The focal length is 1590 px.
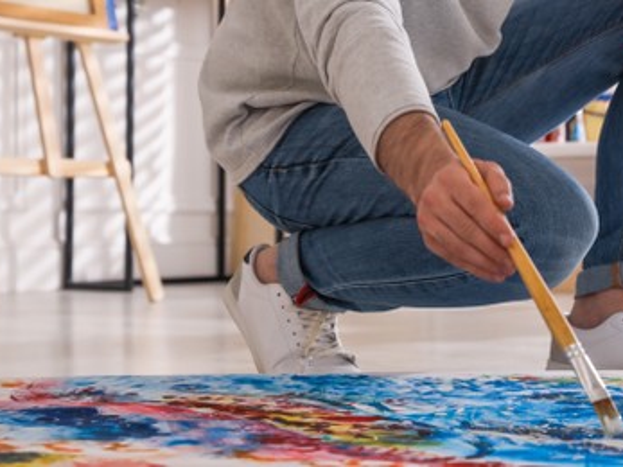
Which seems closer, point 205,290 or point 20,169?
point 20,169

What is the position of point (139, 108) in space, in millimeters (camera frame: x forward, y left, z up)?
(4765, 515, 373)

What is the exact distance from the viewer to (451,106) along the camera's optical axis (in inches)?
71.0

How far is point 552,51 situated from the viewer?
1825mm

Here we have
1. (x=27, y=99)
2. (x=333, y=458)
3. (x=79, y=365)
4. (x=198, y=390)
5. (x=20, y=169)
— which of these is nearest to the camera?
(x=333, y=458)

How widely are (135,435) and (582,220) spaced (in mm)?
603

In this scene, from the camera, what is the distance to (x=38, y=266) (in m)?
4.39

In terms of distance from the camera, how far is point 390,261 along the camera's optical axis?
1.64 m

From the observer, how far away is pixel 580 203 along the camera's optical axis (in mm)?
1563

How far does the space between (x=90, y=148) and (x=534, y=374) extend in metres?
3.13

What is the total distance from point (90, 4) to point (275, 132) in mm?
2133

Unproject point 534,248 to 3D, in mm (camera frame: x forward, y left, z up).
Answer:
(1551, -218, -15)

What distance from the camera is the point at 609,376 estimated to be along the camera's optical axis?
4.98 feet

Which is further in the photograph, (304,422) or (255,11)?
(255,11)

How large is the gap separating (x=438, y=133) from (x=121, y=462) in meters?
0.35

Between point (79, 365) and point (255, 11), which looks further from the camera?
point (79, 365)

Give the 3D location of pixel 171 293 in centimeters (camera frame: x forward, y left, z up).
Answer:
(422, 37, -16)

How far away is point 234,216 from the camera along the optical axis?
5053 mm

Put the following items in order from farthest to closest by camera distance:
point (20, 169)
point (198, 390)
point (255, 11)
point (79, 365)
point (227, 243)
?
point (227, 243) → point (20, 169) → point (79, 365) → point (255, 11) → point (198, 390)

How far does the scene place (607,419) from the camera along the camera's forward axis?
1129 mm

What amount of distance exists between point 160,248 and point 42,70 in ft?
3.86

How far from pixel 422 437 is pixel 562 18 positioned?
0.82 metres

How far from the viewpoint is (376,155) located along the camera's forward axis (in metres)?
1.25
